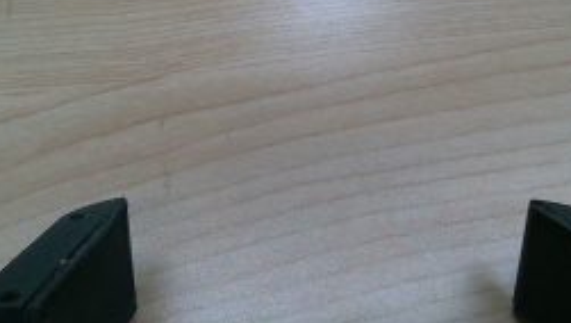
**hey which is further back, the spot at column 87, row 317 or the spot at column 408, row 280**
The spot at column 408, row 280.

**What distance is the spot at column 563, row 158 from the camera at (inches)? Roughly is fine. Don't use digits.**
Five inches.

**Check: the spot at column 426, row 108 nearer than 2 inches to camera? Reply YES or NO.**
NO.

